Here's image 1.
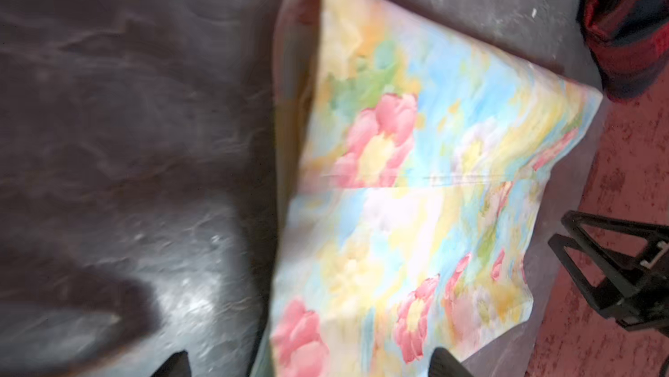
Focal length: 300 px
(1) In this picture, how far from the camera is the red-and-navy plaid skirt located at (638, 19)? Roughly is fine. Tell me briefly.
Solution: 0.30 m.
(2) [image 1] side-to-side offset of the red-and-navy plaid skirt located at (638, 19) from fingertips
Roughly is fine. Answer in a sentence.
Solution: I'd say 0.33 m right.
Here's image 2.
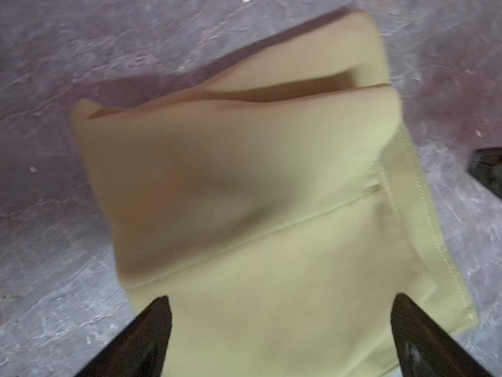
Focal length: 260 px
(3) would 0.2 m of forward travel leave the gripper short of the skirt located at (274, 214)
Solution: No.
